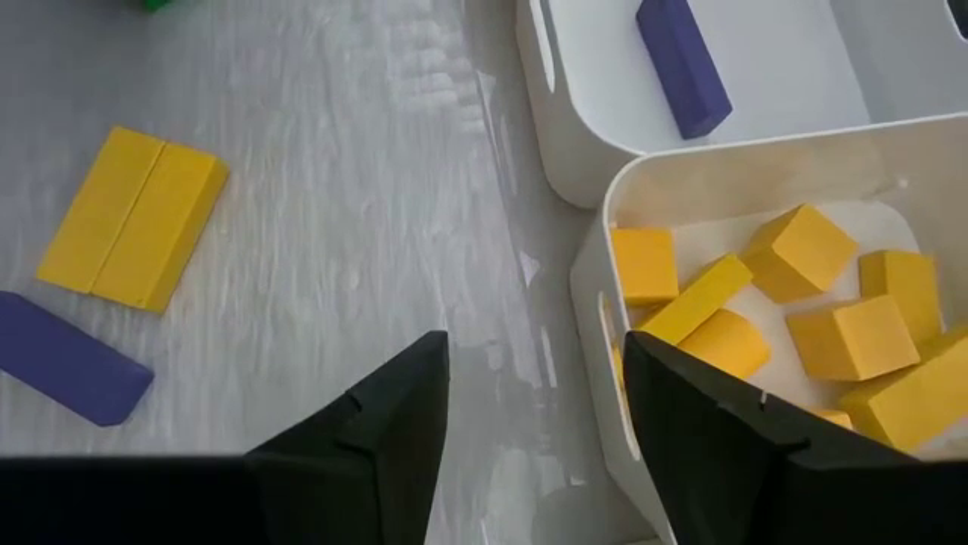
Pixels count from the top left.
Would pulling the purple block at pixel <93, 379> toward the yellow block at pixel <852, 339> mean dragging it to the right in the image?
yes
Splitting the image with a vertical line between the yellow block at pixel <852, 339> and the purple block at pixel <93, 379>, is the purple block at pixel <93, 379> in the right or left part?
left
